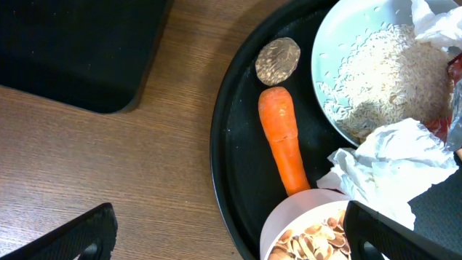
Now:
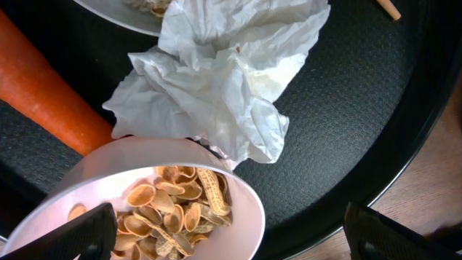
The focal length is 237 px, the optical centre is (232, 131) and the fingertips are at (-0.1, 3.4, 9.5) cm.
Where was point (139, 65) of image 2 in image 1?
[343, 155]
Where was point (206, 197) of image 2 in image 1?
[348, 248]
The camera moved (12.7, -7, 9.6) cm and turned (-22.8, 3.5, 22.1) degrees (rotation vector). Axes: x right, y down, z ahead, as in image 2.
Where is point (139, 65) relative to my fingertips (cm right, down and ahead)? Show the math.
Match in image 1: (343, 155)
Lens distortion: small
Corrected for the turn = (343, 155) rotated by (22.8, -3.5, -22.1) degrees = (316, 17)
Disparity in x = 316 − 139 = 177 px
Pixels from centre = 316 − 232 = 84 px
Depth = (focal length × move right − pixels from centre × move ahead) / disparity = (237 × 12.7 − 84 × 9.6) / 177 = (3009.9 − 806.4) / 177 = 2203.5 / 177 = 12.4 cm
Right of the camera = (x − centre x) × depth / focal length = (139 − 232) × 12.4 / 237 = -4.9 cm
Down from the camera = (y − centre y) × depth / focal length = (65 − 131) × 12.4 / 237 = -3.5 cm
From the fingertips = (right, down, depth) − fingertips = (-4.9, -3.5, 12.4) − (-0.1, 3.4, 9.5) = (-4.8, -6.9, 2.9) cm
Is that point where the fingertips would close? no
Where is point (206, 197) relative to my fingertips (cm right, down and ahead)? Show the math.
Match in image 1: (348, 248)
Lens distortion: small
Corrected for the turn = (348, 248) rotated by (22.8, -3.5, -22.1) degrees = (338, 103)
Disparity in x = 338 − 206 = 132 px
Pixels from centre = 338 − 232 = 106 px
Depth = (focal length × move right − pixels from centre × move ahead) / disparity = (237 × 12.7 − 106 × 9.6) / 132 = (3009.9 − 1017.6) / 132 = 1992.3 / 132 = 15.1 cm
Right of the camera = (x − centre x) × depth / focal length = (206 − 232) × 15.1 / 237 = -1.7 cm
Down from the camera = (y − centre y) × depth / focal length = (197 − 131) × 15.1 / 237 = 4.2 cm
From the fingertips = (right, down, depth) − fingertips = (-1.7, 4.2, 15.1) − (-0.1, 3.4, 9.5) = (-1.6, 0.8, 5.6) cm
Is that point where the fingertips would close? no
